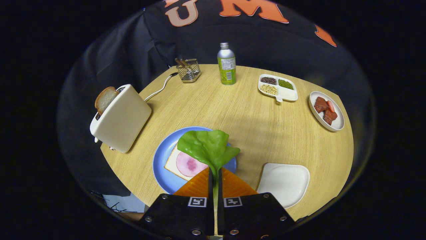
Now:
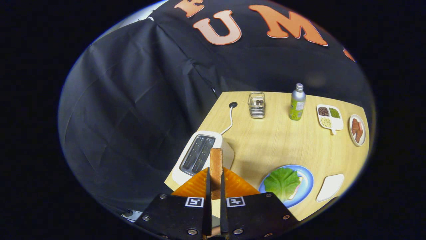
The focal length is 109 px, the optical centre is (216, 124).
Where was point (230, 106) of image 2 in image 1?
[171, 75]
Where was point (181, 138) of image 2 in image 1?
hidden
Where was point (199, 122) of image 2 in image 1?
hidden
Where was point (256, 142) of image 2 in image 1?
[175, 103]
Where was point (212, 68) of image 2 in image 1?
[171, 46]
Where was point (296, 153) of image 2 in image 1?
[216, 116]
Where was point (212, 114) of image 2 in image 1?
[153, 84]
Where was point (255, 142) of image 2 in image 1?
[174, 104]
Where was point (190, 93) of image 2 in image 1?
[145, 69]
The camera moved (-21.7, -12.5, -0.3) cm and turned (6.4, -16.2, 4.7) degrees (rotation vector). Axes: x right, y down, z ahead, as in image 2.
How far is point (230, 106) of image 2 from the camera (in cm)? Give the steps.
In image 1: (171, 75)
Lens distortion: too large to triangulate
Depth ≈ 66.2 cm
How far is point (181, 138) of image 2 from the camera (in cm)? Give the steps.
In image 1: hidden, so can't triangulate
Depth ≈ 96.4 cm
